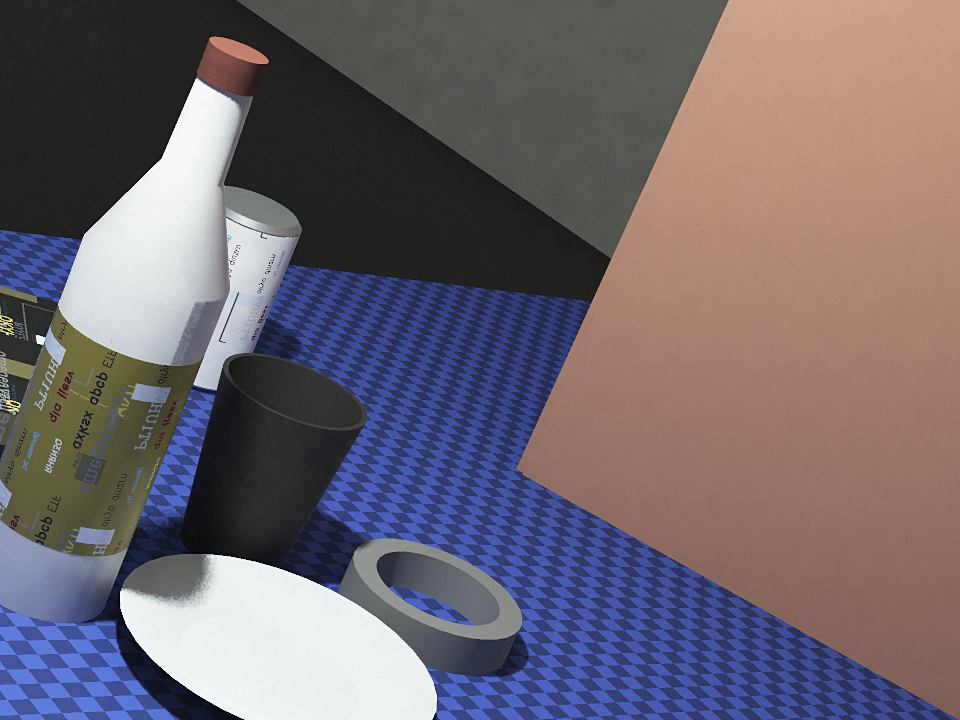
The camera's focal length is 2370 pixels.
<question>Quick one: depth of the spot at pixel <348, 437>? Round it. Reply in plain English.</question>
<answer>1.3 m from the camera.</answer>
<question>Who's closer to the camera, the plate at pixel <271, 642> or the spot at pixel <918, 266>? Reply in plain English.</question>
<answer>The plate at pixel <271, 642>, by the look of it.</answer>
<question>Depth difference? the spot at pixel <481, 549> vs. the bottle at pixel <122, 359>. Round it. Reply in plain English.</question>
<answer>0.3 m, approximately.</answer>
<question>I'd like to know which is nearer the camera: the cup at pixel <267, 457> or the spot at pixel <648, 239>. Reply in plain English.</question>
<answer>Going with the cup at pixel <267, 457>.</answer>
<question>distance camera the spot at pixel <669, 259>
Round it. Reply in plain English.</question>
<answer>It's about 1.6 m away.</answer>
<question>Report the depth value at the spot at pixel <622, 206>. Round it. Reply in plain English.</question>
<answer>I'd say 5.2 m.</answer>
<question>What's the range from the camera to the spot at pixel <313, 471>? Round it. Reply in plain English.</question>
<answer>Around 1.3 m.</answer>
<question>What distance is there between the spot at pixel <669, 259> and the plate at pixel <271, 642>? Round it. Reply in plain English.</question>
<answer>~0.4 m</answer>
